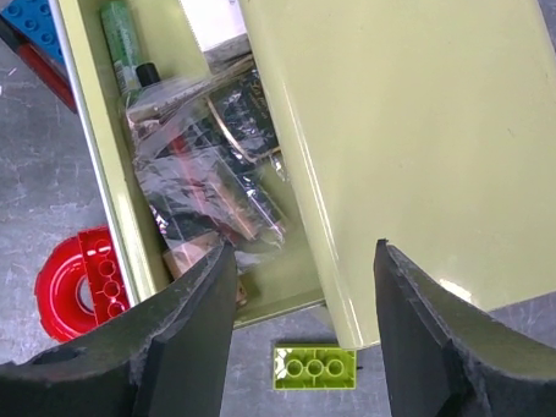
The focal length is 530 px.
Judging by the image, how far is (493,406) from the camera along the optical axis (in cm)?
5.4

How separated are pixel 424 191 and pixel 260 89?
0.140 m

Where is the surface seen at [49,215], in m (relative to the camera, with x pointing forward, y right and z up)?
(0.427, -0.179, -0.006)

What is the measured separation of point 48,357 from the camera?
0.074 meters

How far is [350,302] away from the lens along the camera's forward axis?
25.9cm

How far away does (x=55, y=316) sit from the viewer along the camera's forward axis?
41.1 centimetres

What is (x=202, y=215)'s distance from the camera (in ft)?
1.091

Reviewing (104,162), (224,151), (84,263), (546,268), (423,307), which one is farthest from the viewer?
(84,263)

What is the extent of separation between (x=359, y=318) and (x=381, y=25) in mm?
147

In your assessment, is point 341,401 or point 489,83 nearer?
point 489,83

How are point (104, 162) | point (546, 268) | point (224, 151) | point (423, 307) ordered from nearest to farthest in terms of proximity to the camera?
1. point (423, 307)
2. point (546, 268)
3. point (104, 162)
4. point (224, 151)

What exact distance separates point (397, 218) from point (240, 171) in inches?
4.86

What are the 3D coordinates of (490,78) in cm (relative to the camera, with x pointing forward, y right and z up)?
(25.5, 10.6, 6.5)

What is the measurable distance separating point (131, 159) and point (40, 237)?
15.0 cm

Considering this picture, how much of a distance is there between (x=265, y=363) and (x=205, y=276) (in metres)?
0.333

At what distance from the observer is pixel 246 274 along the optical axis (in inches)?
13.92

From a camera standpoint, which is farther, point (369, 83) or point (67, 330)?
point (67, 330)

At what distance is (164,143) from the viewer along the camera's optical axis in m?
0.329

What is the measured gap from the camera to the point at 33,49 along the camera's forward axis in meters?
0.427

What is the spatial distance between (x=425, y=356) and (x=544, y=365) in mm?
21

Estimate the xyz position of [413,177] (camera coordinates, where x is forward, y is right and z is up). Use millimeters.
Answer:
(257, 67, 15)

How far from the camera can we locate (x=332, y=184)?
0.262 metres

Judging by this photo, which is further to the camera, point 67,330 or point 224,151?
point 67,330
